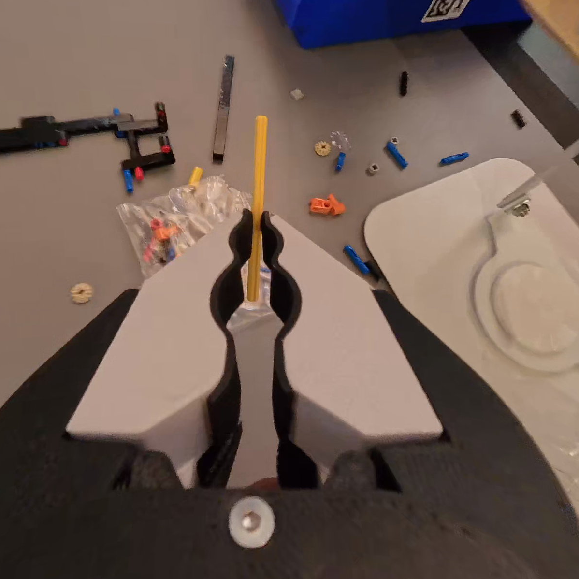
Q1. what depth is the surface at <412, 266> at
A1. 28.8cm

Q2. Camera-to-surface at <521, 25> range?
A2. 39.4cm

Q3. Would the surface at <214, 93> be more than 20cm from the camera in this shot?
A3. Yes

Q4. how far away is the surface at <115, 328> from the camera in this shot
A4. 8.1cm

Q5. Which is closer: the surface at <218, 363>, the surface at <29, 344>?
A5. The surface at <218, 363>

Q6. please estimate depth for the surface at <358, 364>
A6. 7.9cm

Q7. distance from the surface at <412, 266> to the surface at <214, 93>?
A7. 20.8cm

